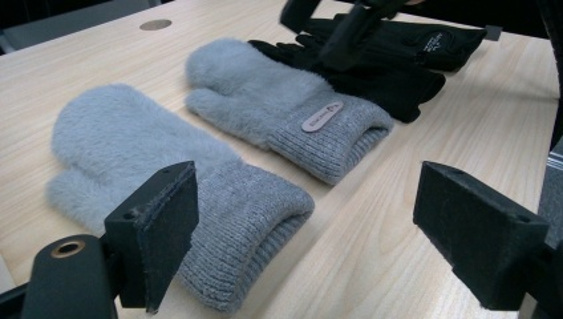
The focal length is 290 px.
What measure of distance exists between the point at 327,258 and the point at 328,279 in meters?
0.013

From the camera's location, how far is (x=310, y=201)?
170 mm

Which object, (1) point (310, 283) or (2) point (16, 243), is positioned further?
(2) point (16, 243)

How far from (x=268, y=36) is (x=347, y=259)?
33.6 centimetres

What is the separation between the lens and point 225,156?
203 millimetres

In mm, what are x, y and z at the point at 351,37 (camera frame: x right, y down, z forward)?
(44, -77, 181)

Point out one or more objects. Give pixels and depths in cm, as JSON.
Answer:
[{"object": "small oval tag", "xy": [323, 116], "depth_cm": 20.5}]

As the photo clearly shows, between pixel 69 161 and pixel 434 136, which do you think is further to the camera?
pixel 434 136

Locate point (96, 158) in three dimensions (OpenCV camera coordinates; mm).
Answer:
(-130, -1, 200)

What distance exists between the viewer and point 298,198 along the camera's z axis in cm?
16.5

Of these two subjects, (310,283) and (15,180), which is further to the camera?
(15,180)

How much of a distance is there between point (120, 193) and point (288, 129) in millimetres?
118

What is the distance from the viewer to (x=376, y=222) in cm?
18.5

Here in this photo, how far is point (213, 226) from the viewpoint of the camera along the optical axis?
0.488 feet

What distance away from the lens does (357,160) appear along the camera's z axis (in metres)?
0.218

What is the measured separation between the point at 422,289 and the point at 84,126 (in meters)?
0.253

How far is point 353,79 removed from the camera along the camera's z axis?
295 millimetres

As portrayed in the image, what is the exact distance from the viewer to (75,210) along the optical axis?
189 mm
